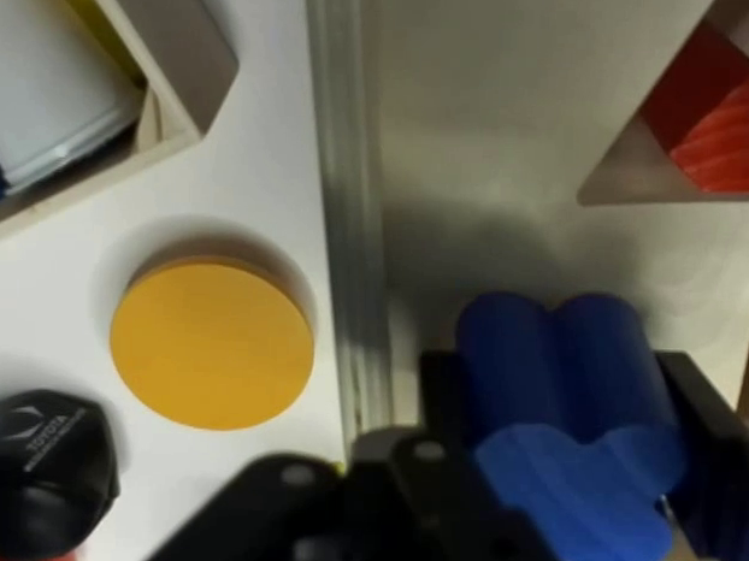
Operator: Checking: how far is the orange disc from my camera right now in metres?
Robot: 0.308 m
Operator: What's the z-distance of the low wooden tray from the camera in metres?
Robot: 0.223 m
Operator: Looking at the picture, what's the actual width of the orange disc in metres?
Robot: 0.070 m
